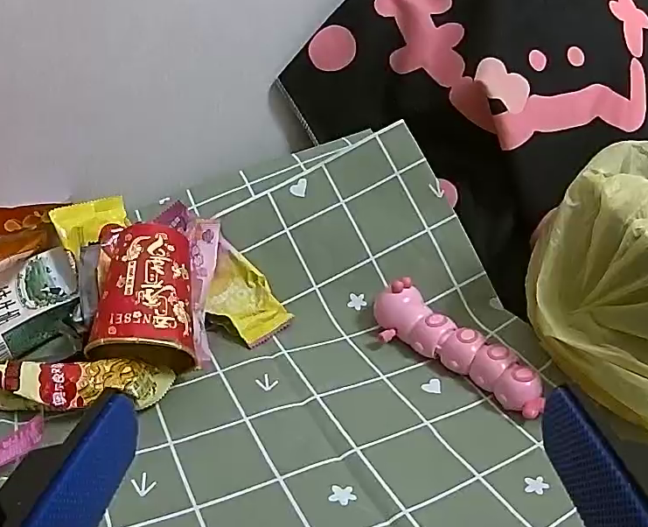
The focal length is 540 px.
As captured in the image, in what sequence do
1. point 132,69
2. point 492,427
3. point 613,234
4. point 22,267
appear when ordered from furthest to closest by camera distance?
1. point 132,69
2. point 22,267
3. point 492,427
4. point 613,234

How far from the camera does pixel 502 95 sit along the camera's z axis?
1.358 ft

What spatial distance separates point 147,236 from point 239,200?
118 millimetres

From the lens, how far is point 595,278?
0.948ft

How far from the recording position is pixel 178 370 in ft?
1.110

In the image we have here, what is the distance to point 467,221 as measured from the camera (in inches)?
17.82

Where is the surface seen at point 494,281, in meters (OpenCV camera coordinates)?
(0.143, 0.015, 0.437)

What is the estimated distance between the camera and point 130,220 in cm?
43.6

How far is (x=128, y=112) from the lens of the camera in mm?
413

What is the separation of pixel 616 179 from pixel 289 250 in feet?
0.798

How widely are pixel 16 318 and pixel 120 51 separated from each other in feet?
0.724

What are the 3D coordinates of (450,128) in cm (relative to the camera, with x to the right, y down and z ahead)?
(11.1, -11.8, 45.3)

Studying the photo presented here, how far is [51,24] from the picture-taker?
0.350 m

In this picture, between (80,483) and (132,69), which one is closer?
(80,483)

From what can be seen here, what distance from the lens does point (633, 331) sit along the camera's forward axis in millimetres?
271

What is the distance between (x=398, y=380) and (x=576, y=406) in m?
0.251

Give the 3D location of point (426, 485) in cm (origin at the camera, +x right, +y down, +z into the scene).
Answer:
(5.4, 11.8, 26.7)

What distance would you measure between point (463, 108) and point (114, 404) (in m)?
0.403

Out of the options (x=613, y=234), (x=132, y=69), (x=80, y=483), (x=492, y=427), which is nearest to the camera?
(x=80, y=483)

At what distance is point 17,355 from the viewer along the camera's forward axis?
331 millimetres

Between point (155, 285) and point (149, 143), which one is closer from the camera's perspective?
point (155, 285)

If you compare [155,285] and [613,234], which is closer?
[613,234]

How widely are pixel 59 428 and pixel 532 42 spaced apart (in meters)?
0.467
